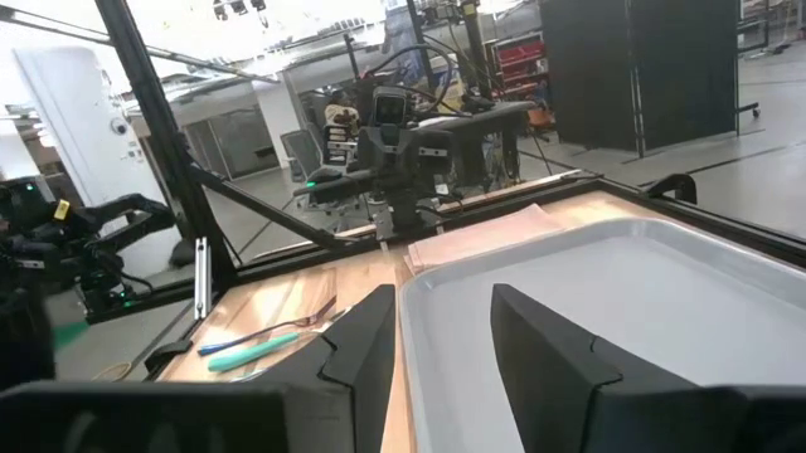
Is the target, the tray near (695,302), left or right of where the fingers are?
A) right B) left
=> A)
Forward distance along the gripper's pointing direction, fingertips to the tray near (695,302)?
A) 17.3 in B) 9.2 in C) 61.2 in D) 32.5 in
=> B)
